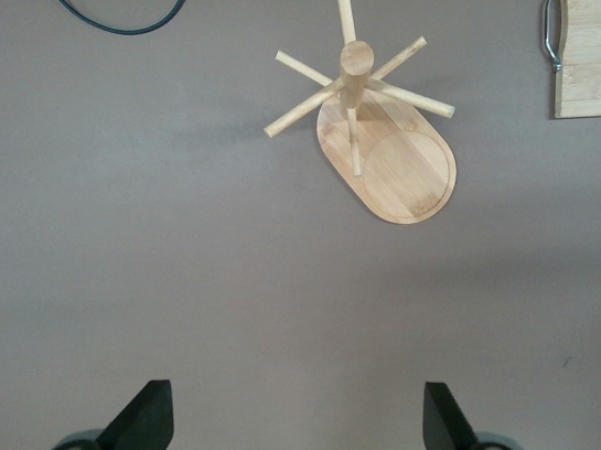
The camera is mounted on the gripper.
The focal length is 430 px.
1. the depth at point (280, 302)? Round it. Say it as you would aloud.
Twenty-five inches
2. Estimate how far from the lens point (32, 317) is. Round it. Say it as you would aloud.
Twenty-six inches
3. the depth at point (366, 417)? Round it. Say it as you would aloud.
Twenty-five inches
